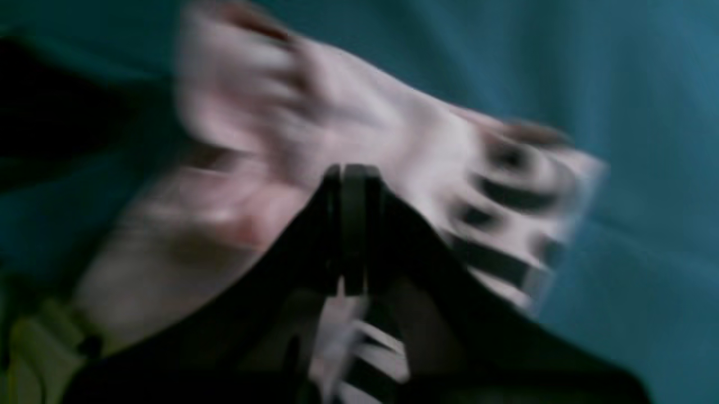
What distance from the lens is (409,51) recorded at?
228 mm

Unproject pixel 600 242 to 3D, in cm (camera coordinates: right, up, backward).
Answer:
(15.7, -2.6, -20.0)

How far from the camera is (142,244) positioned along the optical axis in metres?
0.197

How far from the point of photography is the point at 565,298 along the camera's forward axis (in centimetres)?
19.6

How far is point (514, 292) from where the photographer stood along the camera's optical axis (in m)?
0.177

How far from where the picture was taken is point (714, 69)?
21.3cm

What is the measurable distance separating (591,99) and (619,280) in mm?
124

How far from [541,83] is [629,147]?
0.073 meters

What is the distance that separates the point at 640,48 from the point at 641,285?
168mm

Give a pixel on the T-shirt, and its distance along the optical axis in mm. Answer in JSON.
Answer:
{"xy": [337, 118], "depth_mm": 190}

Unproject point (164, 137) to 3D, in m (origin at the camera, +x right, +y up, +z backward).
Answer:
(-0.139, 0.047, -0.219)

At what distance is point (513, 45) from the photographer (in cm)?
22.5

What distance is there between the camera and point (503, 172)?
187 mm

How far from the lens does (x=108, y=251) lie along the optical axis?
19.8 cm

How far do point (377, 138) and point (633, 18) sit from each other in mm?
217
